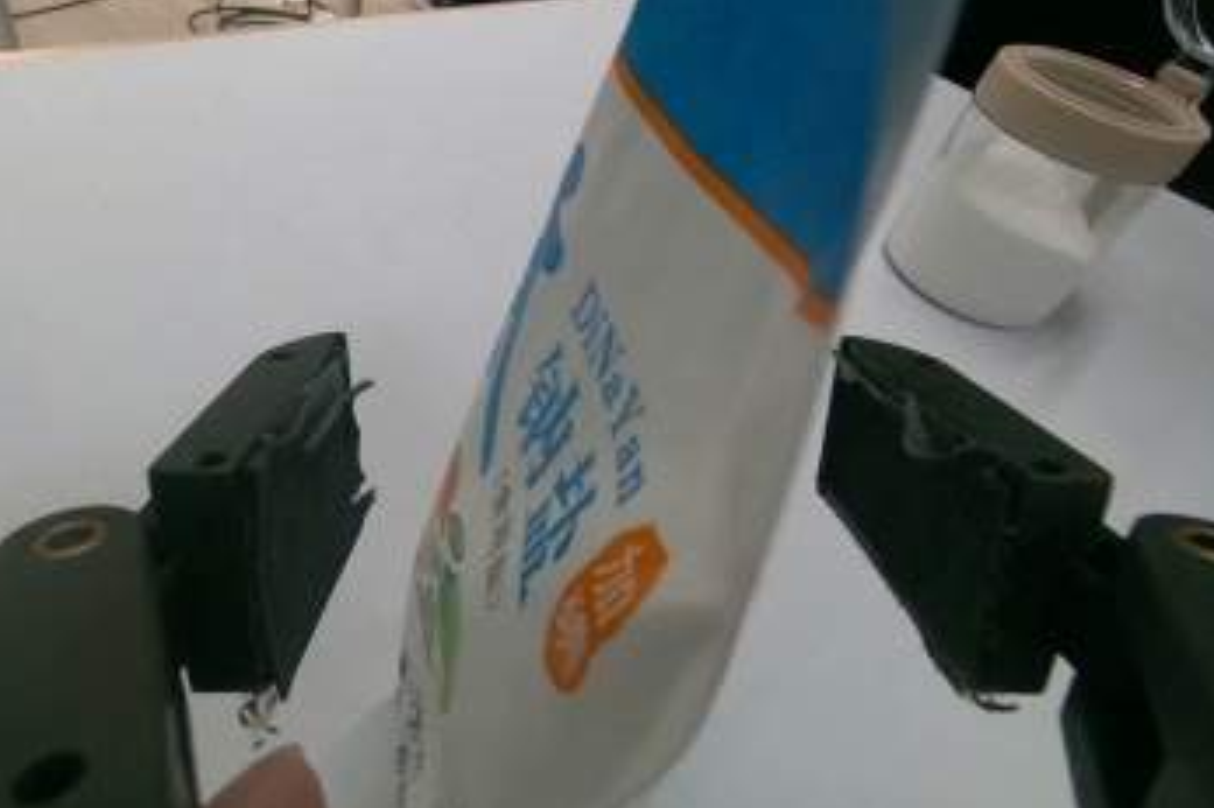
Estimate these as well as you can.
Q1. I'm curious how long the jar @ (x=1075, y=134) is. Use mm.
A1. About 115mm.

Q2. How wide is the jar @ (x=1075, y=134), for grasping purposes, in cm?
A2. About 7.5cm.

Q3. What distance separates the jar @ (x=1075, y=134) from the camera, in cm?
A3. About 27.3cm.

